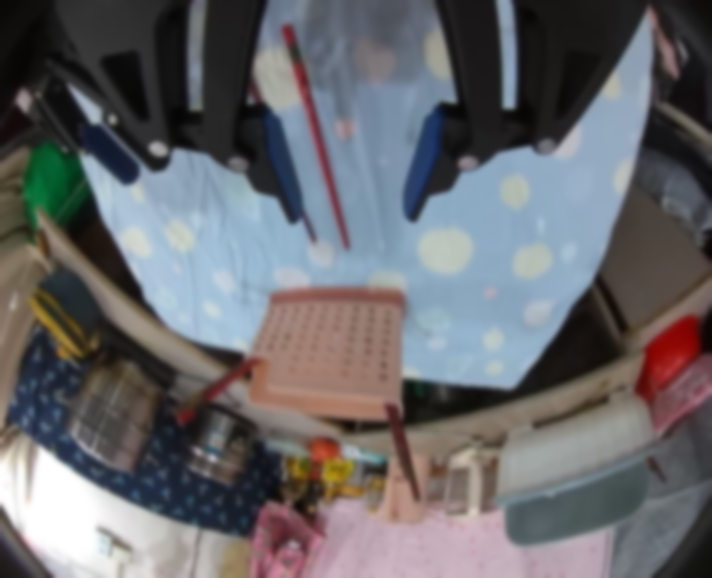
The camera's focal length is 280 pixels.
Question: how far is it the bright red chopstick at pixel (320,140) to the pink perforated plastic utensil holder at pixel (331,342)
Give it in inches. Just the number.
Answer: 8.2

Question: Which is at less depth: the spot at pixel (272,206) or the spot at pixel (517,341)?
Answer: spot at pixel (272,206)

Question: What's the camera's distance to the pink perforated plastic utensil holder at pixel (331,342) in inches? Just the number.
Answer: 11.8

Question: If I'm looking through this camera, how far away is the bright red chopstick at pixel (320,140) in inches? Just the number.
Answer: 8.7

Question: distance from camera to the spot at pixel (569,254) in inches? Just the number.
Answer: 10.0

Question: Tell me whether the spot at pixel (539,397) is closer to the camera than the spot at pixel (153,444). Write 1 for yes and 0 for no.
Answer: 1

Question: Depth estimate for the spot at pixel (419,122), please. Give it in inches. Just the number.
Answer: 7.9

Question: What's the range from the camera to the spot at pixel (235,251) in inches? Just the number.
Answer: 13.1

